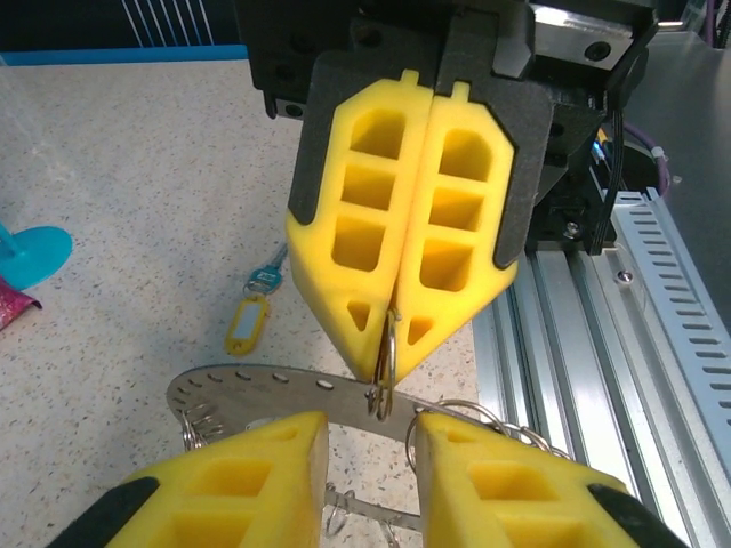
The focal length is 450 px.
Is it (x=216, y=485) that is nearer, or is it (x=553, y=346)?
(x=216, y=485)

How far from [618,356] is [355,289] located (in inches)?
10.09

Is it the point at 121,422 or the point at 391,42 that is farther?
the point at 121,422

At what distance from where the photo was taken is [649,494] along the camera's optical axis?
0.231 metres

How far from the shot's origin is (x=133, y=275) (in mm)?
352

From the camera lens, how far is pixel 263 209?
0.395 metres

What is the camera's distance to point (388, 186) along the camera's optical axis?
3.74 inches

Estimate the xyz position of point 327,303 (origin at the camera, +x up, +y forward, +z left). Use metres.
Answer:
(-0.006, 0.092, 0.008)

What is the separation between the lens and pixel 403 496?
0.238m

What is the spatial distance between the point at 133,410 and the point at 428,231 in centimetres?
26.3

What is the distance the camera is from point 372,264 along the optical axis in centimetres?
9.9

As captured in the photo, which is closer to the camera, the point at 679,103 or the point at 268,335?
the point at 268,335

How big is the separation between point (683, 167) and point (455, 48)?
1.341ft

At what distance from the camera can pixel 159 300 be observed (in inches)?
13.17

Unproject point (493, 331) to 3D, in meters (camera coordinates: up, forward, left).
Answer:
(-0.040, 0.302, -0.087)

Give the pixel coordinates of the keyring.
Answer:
(247,323)

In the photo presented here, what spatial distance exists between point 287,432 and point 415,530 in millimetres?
181

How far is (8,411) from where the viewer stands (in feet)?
0.927
